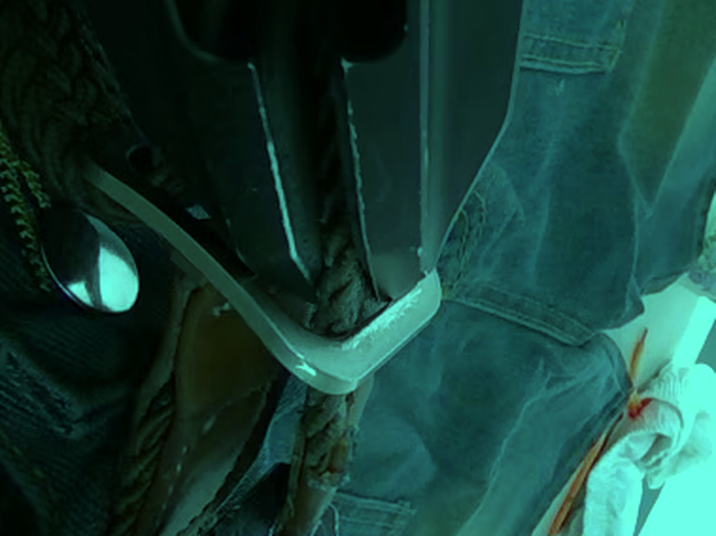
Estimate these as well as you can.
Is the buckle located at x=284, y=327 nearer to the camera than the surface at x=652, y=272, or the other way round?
The buckle located at x=284, y=327.
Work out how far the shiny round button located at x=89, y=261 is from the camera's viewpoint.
About 10.7 centimeters.
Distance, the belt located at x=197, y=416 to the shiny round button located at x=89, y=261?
About 2.7 centimeters.
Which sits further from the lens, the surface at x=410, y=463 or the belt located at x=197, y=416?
The surface at x=410, y=463.
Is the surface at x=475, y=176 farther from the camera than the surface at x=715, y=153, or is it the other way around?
The surface at x=715, y=153.
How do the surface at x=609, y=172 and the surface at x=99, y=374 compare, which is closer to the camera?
The surface at x=99, y=374.
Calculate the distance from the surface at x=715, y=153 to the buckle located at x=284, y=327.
About 37.6 centimeters.
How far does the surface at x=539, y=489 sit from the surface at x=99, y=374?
About 37.9 centimeters.
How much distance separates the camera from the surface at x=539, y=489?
About 43.7 centimeters.
